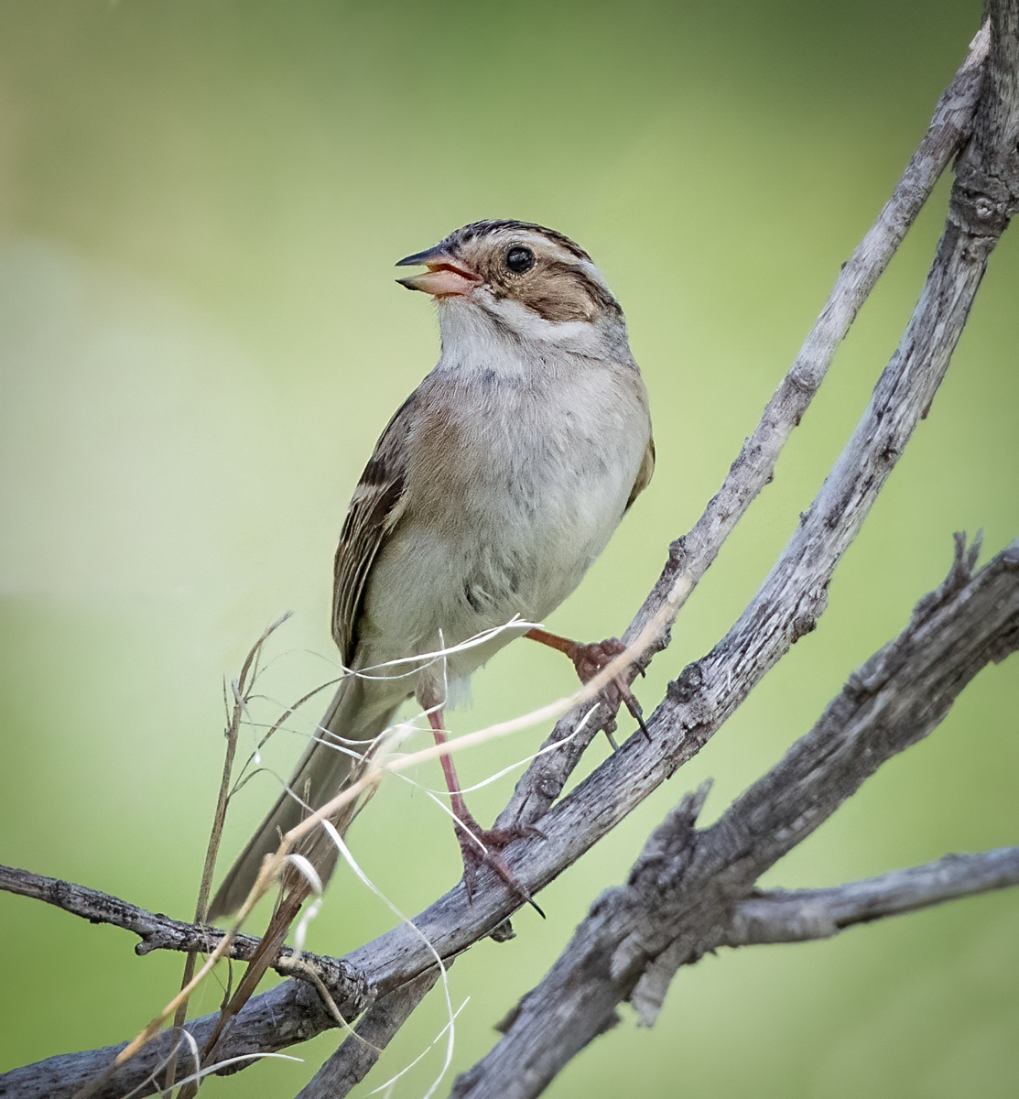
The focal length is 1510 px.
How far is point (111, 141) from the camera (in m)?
0.243
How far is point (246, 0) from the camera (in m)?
0.242
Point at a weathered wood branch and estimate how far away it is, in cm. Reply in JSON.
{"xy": [771, 418], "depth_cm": 21.8}
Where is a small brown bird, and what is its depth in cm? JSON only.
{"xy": [473, 501], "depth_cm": 24.2}
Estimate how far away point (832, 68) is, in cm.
24.2
